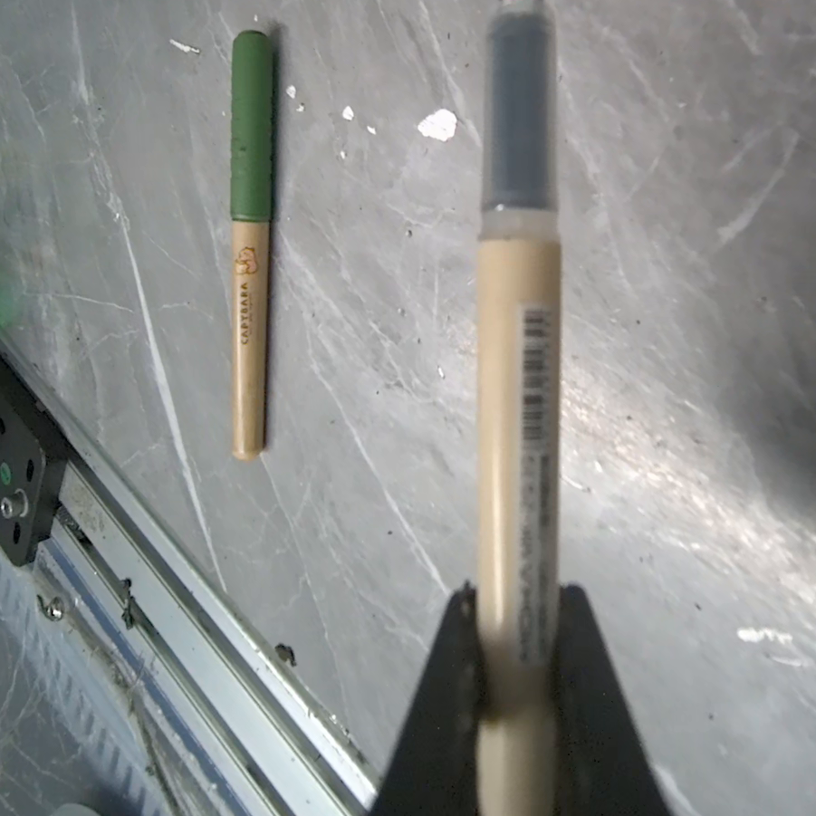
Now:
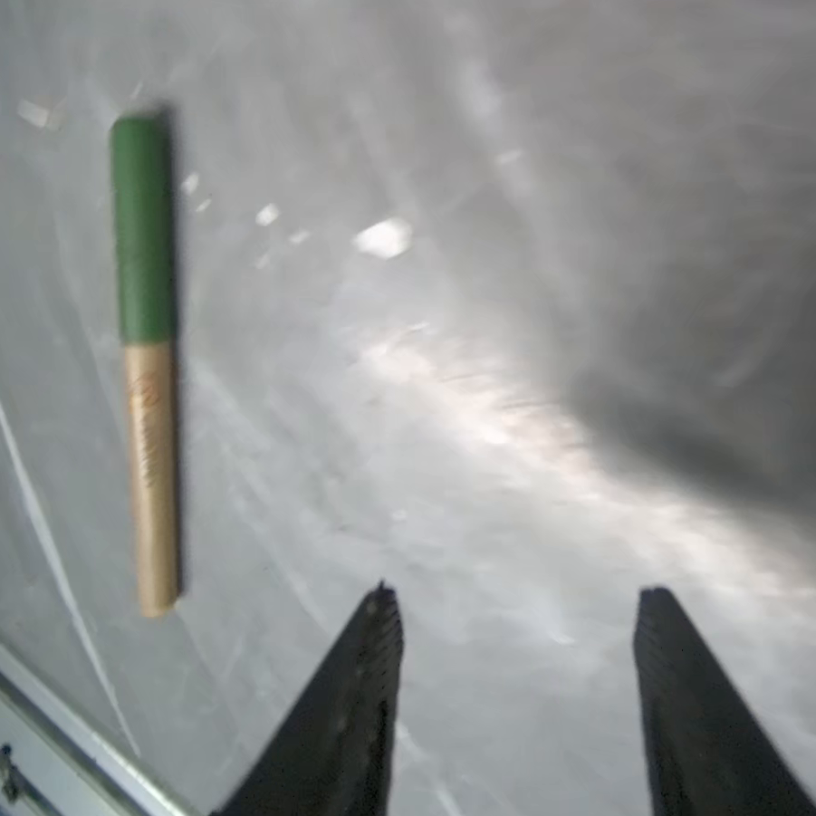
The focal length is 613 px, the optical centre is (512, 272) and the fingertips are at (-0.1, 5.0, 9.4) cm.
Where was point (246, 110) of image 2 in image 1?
[336, 25]
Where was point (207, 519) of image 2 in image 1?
[289, 379]
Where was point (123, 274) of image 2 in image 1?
[234, 166]
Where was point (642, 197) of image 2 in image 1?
[654, 69]
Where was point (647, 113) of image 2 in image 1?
out of view
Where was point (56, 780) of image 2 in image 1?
[162, 610]
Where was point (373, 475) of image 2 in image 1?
[422, 336]
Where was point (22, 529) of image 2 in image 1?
[151, 393]
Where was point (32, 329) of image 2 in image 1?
[168, 223]
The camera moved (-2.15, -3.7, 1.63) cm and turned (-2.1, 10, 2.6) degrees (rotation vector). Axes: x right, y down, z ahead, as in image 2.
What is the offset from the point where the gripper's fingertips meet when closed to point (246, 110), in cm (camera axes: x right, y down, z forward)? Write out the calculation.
Same point in image 1: (336, 25)
Lens distortion: small
Corrected for the turn = (336, 25) rotated by (2.1, -10, -2.6) degrees = (196, -9)
Parallax in y = -9 - 110 = -119 px
Pixels from centre = -9 - 272 = -281 px
Depth = (focal length * move down - pixels from centre * move ahead) / parallax = (613 * (-3.7) - (-281) * 1.63) / (-119) = (-2268.1 - (-458.03)) / (-119) = -1810.07 / (-119) = 15.2 cm
Right of the camera: about -6.6 cm
Down from the camera: about -3.8 cm
Offset = (right, down, depth) - fingertips = (-6.6, -3.8, 15.2) - (-0.1, 5.0, 9.4) = (-6.5, -8.8, 5.8) cm
Between the fingers? no
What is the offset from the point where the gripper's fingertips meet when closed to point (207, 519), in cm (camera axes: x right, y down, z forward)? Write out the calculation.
Same point in image 1: (289, 379)
Lens distortion: small
Corrected for the turn = (289, 379) rotated by (2.1, -10, -2.6) degrees = (165, 377)
Parallax in y = 377 - 519 = -142 px
Pixels from centre = 377 - 272 = 105 px
Depth = (focal length * move down - pixels from centre * move ahead) / parallax = (613 * (-3.7) - 105 * 1.63) / (-142) = (-2268.1 - 171.15) / (-142) = -2439.25 / (-142) = 17.2 cm
Right of the camera: about -8.6 cm
Down from the camera: about 6.6 cm
Offset = (right, down, depth) - fingertips = (-8.6, 6.6, 17.2) - (-0.1, 5.0, 9.4) = (-8.5, 1.6, 7.8) cm
Between the fingers? no
